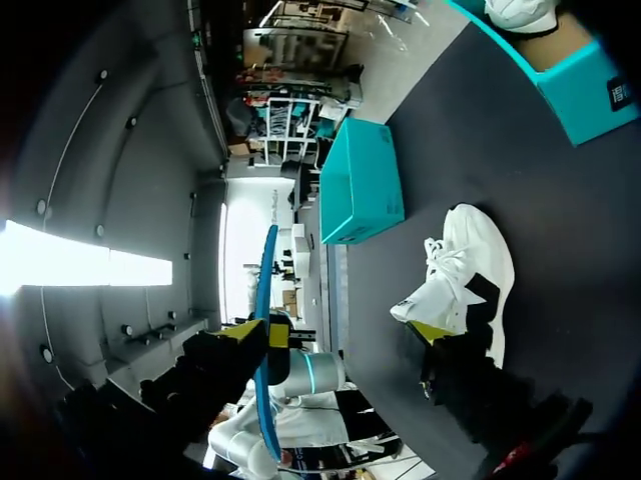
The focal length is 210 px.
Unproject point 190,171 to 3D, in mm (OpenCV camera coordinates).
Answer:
(-3300, -1692, 3711)

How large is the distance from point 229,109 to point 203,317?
4318mm

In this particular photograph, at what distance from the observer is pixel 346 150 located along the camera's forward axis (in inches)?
25.68

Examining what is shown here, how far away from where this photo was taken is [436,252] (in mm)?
271

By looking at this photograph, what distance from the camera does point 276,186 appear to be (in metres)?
4.63

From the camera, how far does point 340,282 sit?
1082 millimetres

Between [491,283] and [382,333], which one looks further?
[382,333]

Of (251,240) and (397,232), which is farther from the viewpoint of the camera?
(251,240)

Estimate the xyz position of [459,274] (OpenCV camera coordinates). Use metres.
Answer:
(0.158, 0.037, 0.237)

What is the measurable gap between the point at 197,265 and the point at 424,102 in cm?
510.0

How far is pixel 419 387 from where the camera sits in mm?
398

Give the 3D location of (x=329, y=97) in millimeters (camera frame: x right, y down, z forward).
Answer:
(-113, -2230, 2583)

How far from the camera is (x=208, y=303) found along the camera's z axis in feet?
13.35

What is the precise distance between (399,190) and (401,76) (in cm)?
195.0

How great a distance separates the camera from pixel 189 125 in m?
2.68

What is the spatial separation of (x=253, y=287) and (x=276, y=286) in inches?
109.51

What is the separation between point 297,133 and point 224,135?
1743mm

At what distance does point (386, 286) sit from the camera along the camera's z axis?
1.956ft

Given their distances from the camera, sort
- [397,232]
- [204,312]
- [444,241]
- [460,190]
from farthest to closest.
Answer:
[204,312], [397,232], [460,190], [444,241]

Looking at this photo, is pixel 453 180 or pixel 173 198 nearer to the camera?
pixel 453 180

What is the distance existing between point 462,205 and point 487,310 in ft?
0.51

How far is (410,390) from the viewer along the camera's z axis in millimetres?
431

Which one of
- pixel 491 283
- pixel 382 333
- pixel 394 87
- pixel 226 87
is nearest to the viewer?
pixel 491 283
